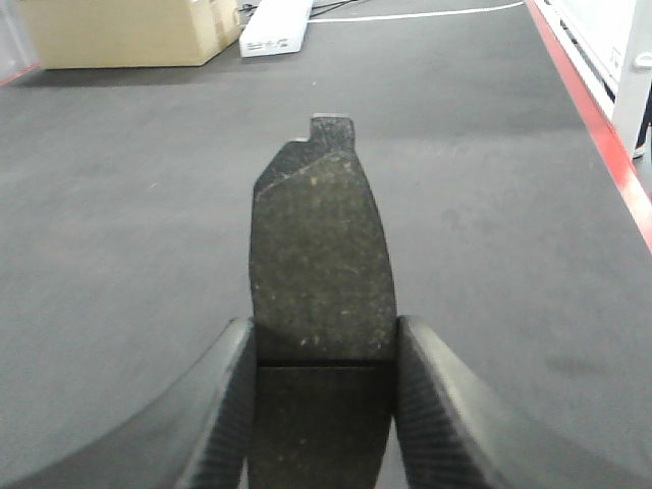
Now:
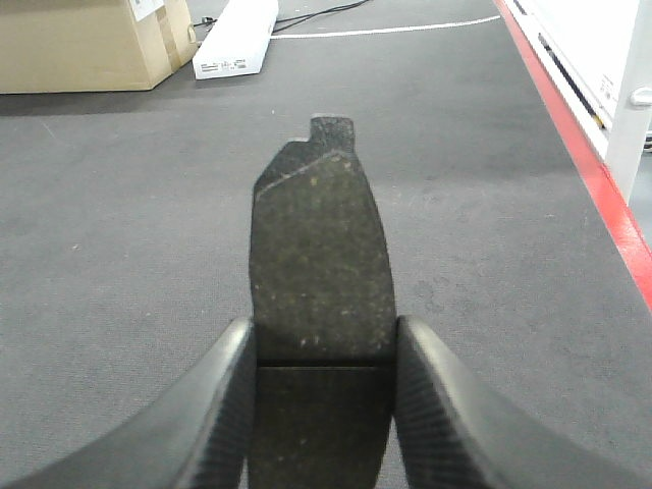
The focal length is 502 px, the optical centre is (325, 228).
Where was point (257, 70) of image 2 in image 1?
[297, 49]
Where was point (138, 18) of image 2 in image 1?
[192, 1]
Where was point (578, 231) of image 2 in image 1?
[583, 173]
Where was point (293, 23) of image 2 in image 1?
[328, 9]
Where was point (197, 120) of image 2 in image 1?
[246, 90]
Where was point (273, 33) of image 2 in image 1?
[310, 17]
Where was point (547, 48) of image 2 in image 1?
[565, 28]
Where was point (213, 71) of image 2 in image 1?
[258, 50]
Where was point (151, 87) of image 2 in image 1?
[202, 63]
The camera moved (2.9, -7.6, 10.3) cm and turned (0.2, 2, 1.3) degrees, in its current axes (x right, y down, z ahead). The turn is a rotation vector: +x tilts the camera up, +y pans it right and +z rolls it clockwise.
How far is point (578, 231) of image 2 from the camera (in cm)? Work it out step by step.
In image 1: (583, 173)
Lens distortion: small
Without the rotation = (583, 173) rotated by (-0.2, -2, -1.3) degrees = (560, 170)
Disparity in y = 170 - 231 = -61 px
Pixels from centre = 170 - 228 = -58 px
Depth = (focal length * move down - pixels from centre * move ahead) / disparity = (502 * (-7.6) - (-58) * 10.3) / (-61) = (-3815.2 - (-597.4)) / (-61) = -3217.8 / (-61) = 52.8 cm
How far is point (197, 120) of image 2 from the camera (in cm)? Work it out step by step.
In image 1: (246, 90)
Lens distortion: small
Without the rotation = (246, 90) rotated by (-0.2, -2, -1.3) degrees = (225, 93)
Disparity in x = 225 - 197 = 28 px
Pixels from centre = 225 - 325 = -100 px
Depth = (focal length * move right - pixels from centre * move ahead) / disparity = (502 * 2.9 - (-100) * 10.3) / 28 = (1455.8 - (-1030)) / 28 = 2485.8 / 28 = 88.8 cm
